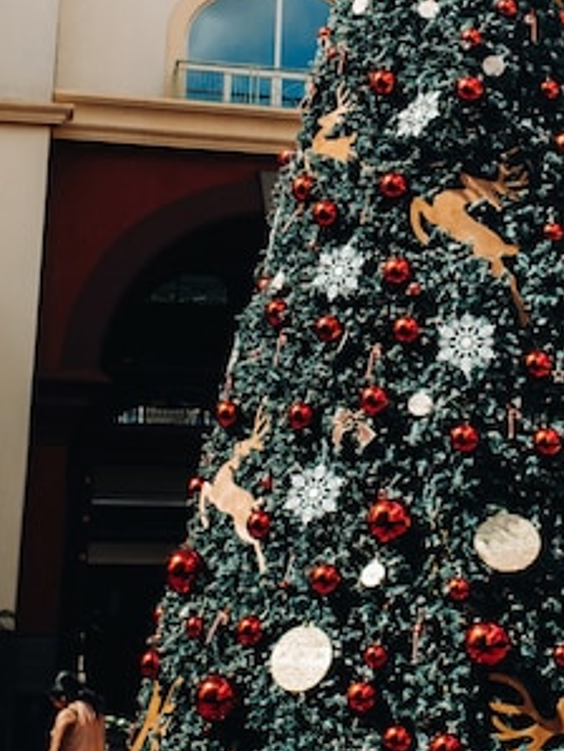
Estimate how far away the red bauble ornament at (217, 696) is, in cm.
741.8
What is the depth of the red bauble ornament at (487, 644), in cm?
714.1
